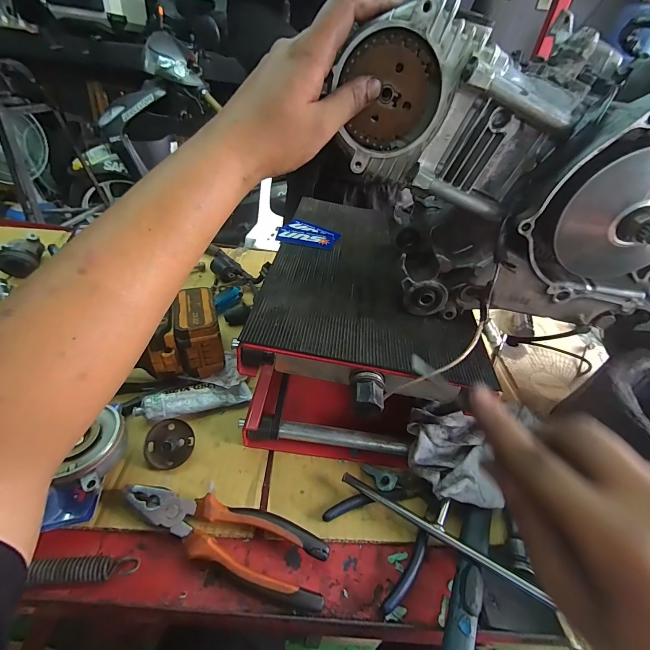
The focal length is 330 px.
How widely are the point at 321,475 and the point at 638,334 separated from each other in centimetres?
41.0

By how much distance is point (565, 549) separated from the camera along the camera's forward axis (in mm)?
151

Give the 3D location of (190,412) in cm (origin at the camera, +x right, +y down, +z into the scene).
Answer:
(-15.8, 10.3, 39.1)

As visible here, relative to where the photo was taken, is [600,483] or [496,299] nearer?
[600,483]

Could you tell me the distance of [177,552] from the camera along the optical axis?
29.1cm

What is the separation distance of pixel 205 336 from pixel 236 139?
0.231m

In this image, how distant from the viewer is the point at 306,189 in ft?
2.049

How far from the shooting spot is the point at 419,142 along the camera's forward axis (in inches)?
10.51

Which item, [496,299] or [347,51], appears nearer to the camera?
[347,51]

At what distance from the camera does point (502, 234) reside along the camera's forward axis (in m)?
0.277

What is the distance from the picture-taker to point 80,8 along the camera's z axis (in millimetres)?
1632

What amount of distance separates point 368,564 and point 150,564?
0.194 metres

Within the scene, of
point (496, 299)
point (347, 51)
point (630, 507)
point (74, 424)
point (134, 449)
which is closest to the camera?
point (630, 507)

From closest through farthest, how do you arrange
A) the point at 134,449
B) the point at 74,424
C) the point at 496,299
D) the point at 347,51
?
1. the point at 74,424
2. the point at 347,51
3. the point at 496,299
4. the point at 134,449

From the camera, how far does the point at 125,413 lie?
0.381 m

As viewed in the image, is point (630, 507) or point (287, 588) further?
point (287, 588)

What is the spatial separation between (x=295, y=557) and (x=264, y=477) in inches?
3.16

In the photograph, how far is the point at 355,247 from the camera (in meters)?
0.436

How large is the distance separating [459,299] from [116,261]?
29.1 centimetres

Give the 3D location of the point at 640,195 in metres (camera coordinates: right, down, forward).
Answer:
(0.225, -0.092, 0.237)

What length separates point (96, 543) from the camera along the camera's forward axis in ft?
0.988

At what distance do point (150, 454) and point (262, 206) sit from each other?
1353 millimetres

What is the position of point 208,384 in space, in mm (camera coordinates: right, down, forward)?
(-144, 74, 412)
